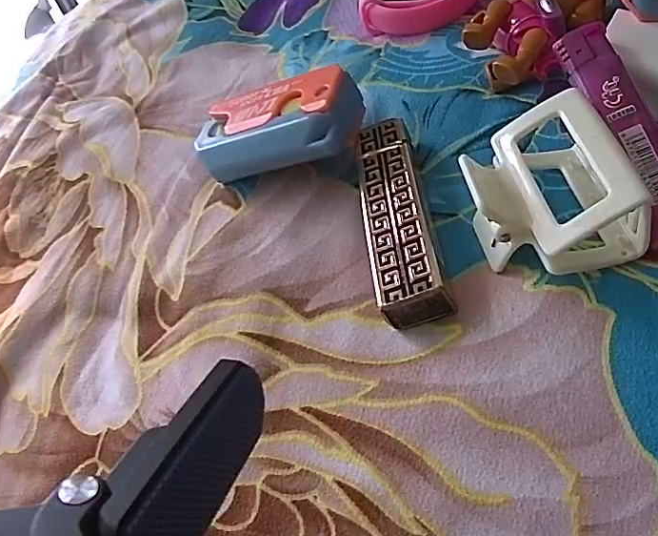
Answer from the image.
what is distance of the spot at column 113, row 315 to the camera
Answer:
The spot at column 113, row 315 sits about 22.9 cm away.
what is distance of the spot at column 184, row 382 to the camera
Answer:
The spot at column 184, row 382 sits about 19.7 cm away.
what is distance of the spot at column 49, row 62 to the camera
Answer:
The spot at column 49, row 62 sits about 34.5 cm away.
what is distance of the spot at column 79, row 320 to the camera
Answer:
The spot at column 79, row 320 sits about 23.4 cm away.
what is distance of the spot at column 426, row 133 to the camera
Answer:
The spot at column 426, row 133 sits about 22.0 cm away.
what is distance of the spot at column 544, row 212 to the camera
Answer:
The spot at column 544, row 212 sits about 15.4 cm away.
